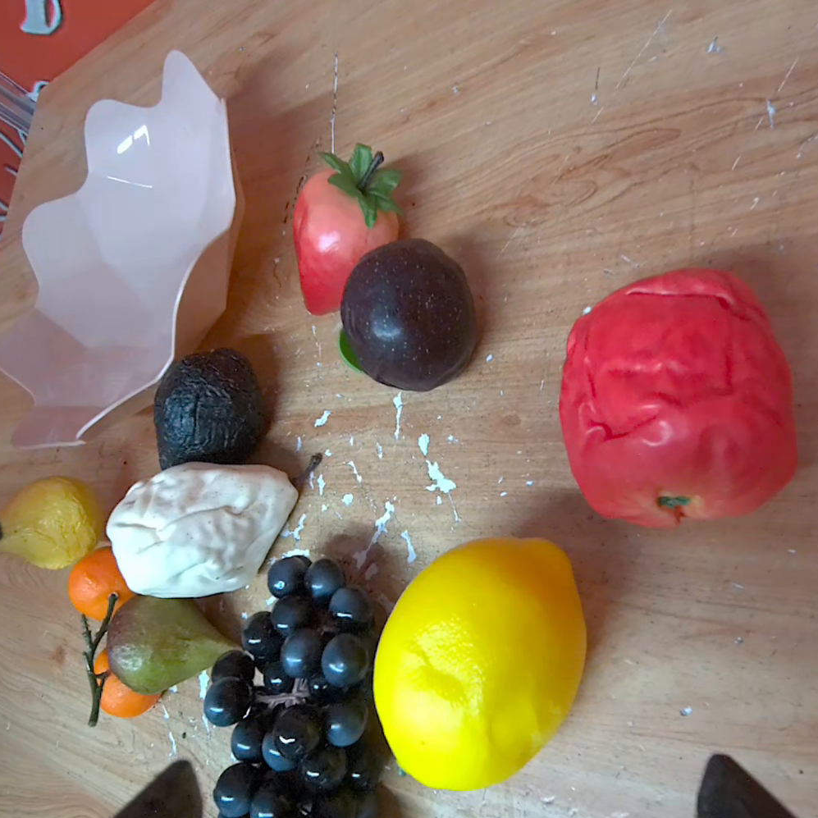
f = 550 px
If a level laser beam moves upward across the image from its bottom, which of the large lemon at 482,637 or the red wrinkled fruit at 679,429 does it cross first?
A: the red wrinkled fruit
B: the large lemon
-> B
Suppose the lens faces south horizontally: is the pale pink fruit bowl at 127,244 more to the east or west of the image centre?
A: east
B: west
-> A
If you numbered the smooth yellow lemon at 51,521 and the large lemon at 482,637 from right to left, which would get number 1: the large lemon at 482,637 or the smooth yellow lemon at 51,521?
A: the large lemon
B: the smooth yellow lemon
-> A
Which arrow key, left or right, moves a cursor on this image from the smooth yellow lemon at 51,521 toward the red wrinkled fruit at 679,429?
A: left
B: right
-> B
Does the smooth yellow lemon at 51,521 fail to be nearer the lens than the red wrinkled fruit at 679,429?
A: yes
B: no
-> A
